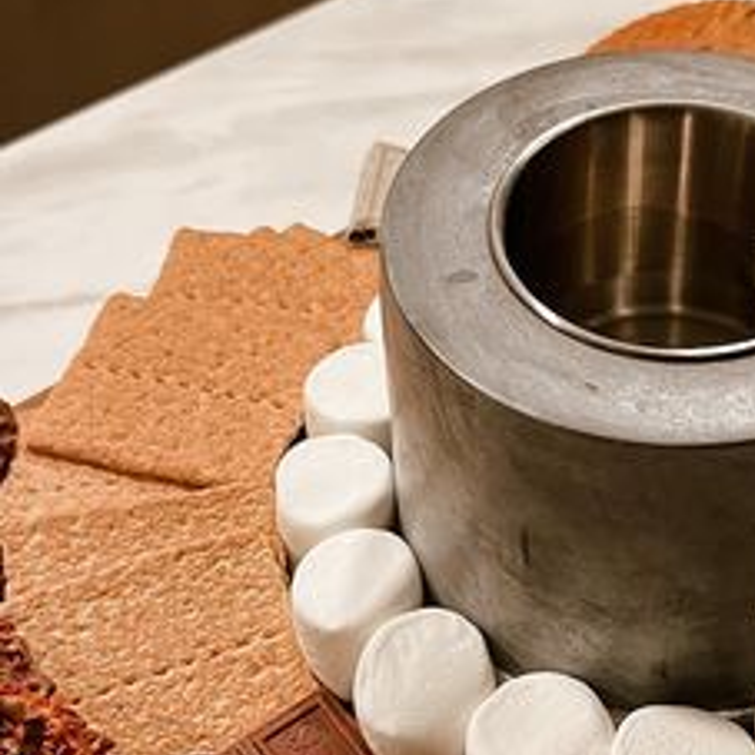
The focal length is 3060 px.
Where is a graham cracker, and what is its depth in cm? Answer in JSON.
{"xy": [207, 357], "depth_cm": 66.3}
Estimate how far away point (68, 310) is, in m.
0.710
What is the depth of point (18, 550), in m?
0.623
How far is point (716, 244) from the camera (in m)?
0.625
